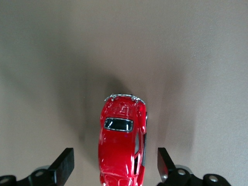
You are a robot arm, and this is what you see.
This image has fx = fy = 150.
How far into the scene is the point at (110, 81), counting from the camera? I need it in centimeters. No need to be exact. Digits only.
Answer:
15
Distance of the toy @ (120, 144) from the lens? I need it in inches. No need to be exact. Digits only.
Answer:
5
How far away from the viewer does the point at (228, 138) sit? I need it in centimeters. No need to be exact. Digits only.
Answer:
14
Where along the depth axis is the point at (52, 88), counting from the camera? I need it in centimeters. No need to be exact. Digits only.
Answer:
17
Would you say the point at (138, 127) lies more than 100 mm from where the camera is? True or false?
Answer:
True.
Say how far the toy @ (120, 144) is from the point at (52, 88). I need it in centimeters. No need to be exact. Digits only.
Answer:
10
